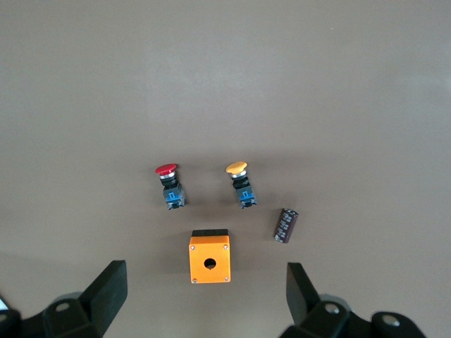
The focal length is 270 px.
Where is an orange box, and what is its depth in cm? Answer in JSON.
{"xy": [208, 248], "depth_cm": 48.4}
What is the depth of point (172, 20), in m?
0.462
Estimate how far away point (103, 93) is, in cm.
48.3
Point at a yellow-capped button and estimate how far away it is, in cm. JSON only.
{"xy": [238, 167], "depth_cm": 48.5}
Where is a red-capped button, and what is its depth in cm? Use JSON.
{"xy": [163, 170], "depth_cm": 48.1}
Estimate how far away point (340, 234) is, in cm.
55.4
